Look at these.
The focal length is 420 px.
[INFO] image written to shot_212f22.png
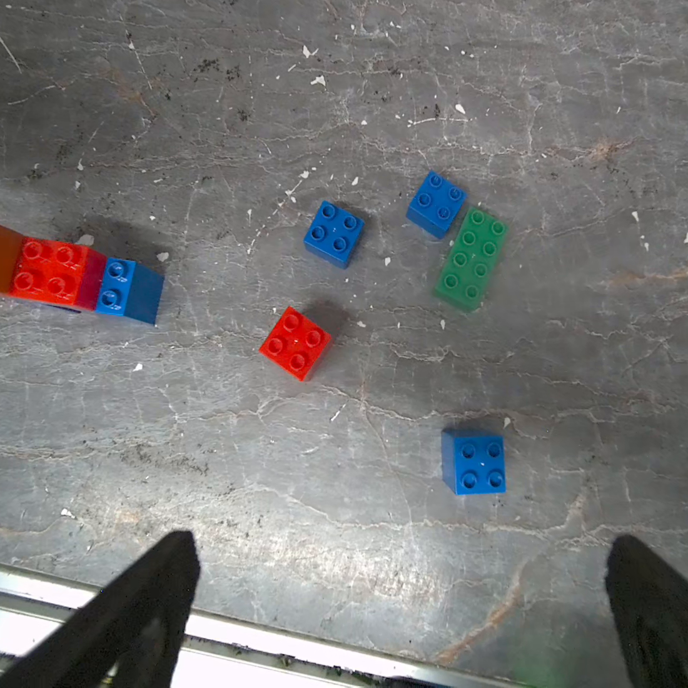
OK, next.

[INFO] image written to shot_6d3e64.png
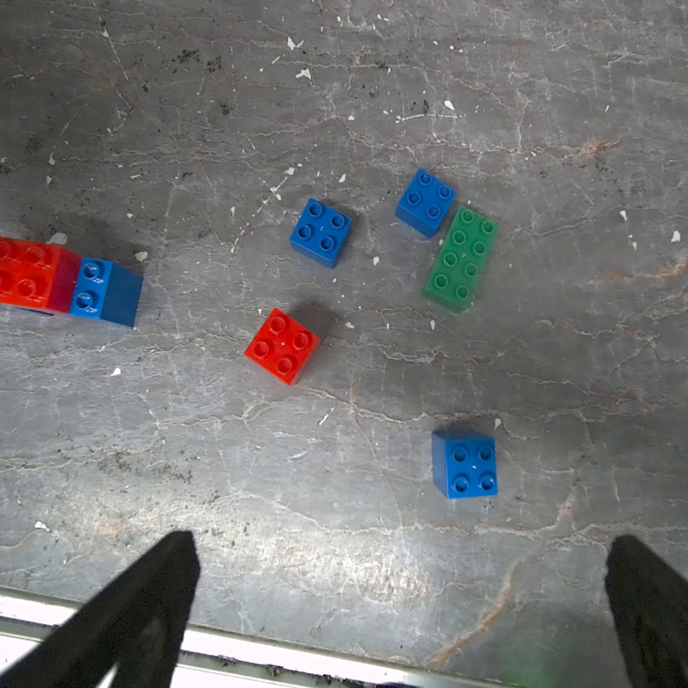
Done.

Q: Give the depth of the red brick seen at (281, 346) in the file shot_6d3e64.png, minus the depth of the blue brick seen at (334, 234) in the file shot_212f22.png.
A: -39 mm.
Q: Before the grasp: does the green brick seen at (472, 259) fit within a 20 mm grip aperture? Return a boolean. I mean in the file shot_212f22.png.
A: False
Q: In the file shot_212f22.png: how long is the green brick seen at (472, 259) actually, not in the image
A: 68 mm.
